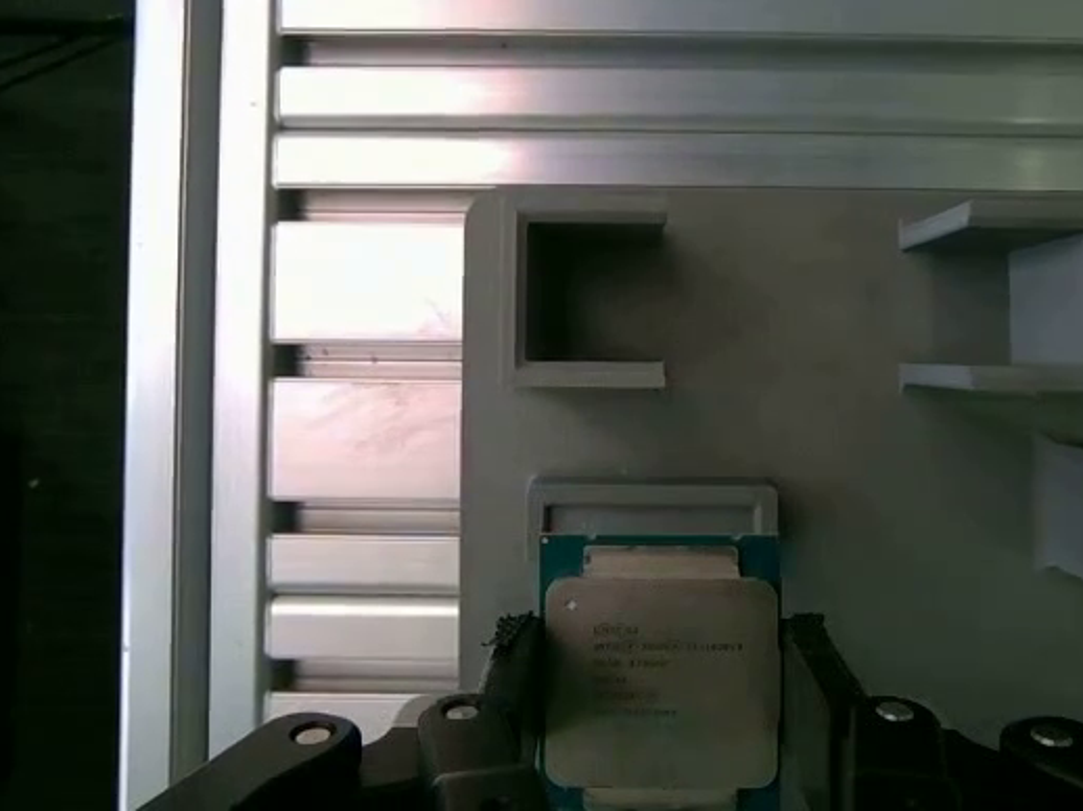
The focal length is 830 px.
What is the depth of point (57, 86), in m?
1.072
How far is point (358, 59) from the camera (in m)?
0.215
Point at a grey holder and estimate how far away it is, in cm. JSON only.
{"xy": [1027, 272], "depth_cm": 19.5}
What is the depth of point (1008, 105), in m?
0.212
